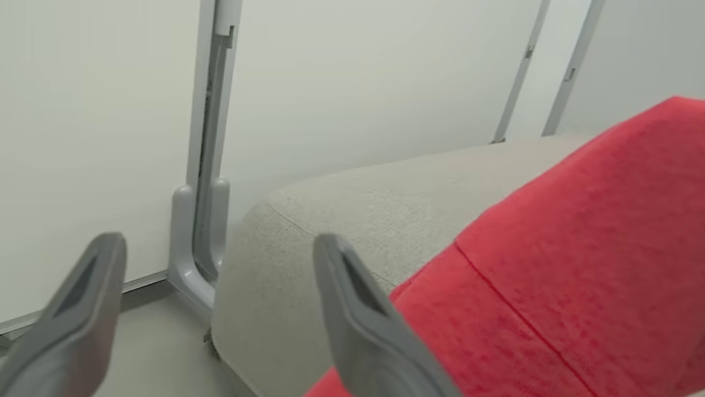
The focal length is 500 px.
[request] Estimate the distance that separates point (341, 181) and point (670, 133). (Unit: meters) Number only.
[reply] 0.471
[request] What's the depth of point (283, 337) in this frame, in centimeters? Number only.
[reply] 53.2
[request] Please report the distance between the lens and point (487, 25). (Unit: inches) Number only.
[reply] 50.6
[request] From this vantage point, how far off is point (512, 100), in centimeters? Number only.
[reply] 154.0
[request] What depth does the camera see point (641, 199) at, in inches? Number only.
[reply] 7.5
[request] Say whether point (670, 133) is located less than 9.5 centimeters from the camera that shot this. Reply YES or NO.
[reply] NO
